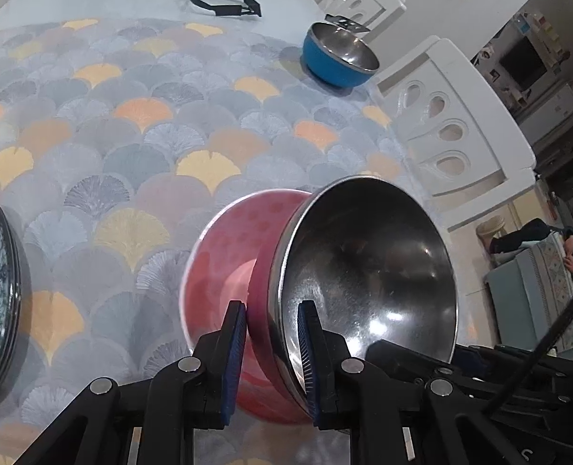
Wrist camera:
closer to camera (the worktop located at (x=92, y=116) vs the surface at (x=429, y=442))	The surface at (x=429, y=442)
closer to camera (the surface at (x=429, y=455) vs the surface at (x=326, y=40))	The surface at (x=429, y=455)
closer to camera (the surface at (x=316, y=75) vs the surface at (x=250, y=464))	The surface at (x=250, y=464)
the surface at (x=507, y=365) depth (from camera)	117 mm
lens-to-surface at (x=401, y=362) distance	120 mm
